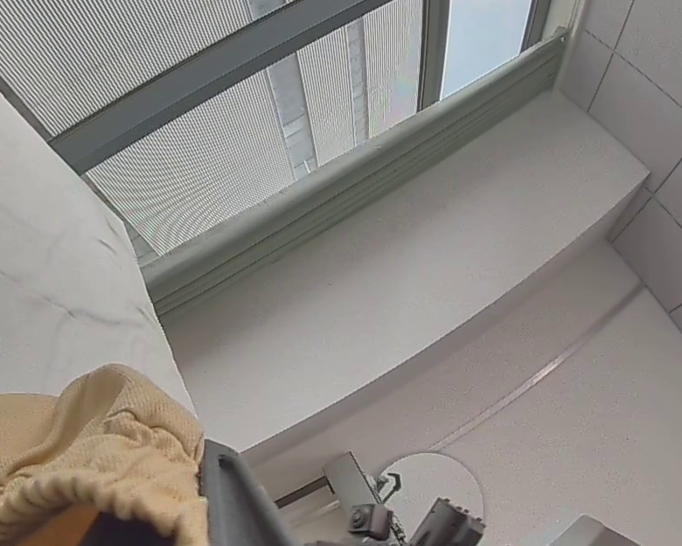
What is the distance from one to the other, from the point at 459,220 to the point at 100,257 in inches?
74.44

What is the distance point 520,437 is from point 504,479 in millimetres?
257

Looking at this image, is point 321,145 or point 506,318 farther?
point 506,318

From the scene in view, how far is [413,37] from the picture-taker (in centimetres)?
191.1

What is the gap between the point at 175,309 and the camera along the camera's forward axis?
2.158m

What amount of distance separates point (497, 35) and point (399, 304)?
60.79 inches

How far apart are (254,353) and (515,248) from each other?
1.424 m

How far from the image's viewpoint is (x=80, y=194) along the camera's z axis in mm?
1200

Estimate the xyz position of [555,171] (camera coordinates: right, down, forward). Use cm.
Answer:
(124.5, -53.0, 258.3)

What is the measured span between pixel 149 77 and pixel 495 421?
104.30 inches

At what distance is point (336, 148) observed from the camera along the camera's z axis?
213.7 centimetres

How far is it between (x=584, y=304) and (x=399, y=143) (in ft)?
5.844

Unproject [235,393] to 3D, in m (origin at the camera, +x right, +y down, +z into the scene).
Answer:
(-0.482, 0.588, 2.147)

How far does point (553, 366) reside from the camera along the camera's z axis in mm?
2906

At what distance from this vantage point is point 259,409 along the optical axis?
2124mm

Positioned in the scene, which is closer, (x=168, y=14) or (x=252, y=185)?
(x=168, y=14)

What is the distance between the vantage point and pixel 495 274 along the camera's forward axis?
2.367 metres

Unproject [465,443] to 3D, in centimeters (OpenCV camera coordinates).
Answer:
(77.5, 100.4, 276.5)

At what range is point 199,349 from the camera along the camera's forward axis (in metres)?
2.208

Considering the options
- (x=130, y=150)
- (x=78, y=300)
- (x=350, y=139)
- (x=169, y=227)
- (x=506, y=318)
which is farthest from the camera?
(x=506, y=318)

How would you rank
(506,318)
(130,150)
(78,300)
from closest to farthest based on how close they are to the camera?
1. (78,300)
2. (130,150)
3. (506,318)

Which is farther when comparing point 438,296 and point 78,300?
point 438,296

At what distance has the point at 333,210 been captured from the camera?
7.604 feet
